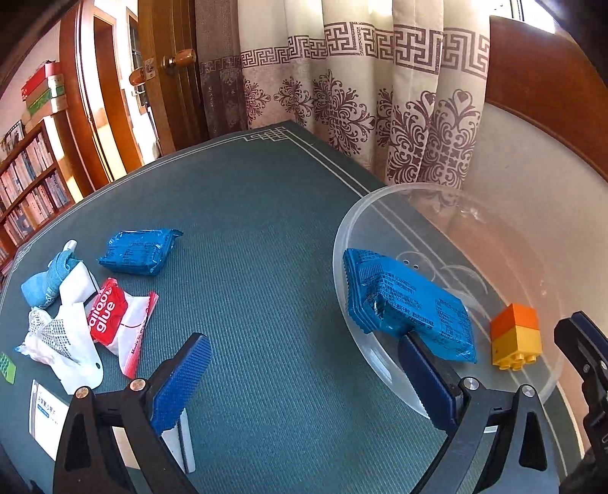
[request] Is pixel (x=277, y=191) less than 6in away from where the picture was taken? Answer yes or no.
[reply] no
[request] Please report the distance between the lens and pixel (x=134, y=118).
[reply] about 62in
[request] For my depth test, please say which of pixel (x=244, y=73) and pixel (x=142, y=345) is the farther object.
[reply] pixel (x=244, y=73)
